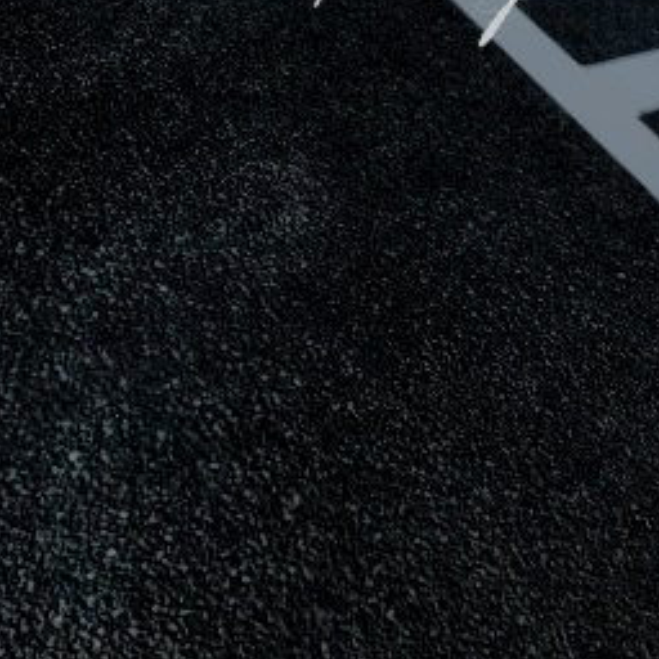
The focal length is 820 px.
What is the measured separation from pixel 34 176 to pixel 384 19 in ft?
8.48

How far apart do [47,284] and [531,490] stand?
2127 mm

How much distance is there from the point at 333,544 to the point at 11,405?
125 centimetres

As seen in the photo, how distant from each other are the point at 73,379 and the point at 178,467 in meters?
0.53

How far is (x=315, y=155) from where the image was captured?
4.33m

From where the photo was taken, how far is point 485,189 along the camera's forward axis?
447 centimetres

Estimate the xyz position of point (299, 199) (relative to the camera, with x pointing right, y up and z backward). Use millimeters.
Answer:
(-140, 667, -4122)

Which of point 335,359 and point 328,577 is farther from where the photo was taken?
point 335,359

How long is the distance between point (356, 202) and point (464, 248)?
0.60 m

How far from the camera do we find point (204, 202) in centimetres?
398

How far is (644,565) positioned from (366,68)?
3.08 metres

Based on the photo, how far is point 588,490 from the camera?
3541 millimetres

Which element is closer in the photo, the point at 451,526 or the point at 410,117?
the point at 451,526

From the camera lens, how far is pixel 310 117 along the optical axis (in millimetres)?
4501

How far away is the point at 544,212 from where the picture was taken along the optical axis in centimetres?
447

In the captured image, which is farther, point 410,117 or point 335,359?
point 410,117

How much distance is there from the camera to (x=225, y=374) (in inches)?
137

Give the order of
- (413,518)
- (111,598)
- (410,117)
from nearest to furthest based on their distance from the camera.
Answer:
(111,598), (413,518), (410,117)

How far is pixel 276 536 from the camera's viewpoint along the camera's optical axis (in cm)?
318

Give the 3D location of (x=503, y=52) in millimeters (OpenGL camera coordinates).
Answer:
(1199, 1905, -5343)

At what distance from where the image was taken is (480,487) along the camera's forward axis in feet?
11.3

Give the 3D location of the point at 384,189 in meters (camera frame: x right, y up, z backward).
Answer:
(0.30, 0.75, -4.30)

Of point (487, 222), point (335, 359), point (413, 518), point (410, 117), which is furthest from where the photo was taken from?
point (410, 117)
